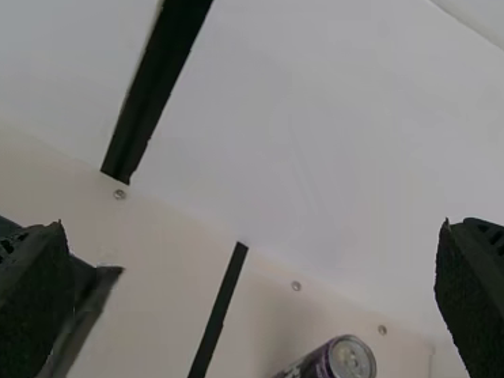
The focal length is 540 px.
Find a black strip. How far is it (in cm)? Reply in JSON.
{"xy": [185, 18], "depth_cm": 48.2}
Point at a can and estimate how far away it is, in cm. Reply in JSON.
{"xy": [338, 371], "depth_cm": 49.9}
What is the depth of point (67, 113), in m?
0.61
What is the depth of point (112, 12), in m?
0.50
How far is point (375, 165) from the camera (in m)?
0.57
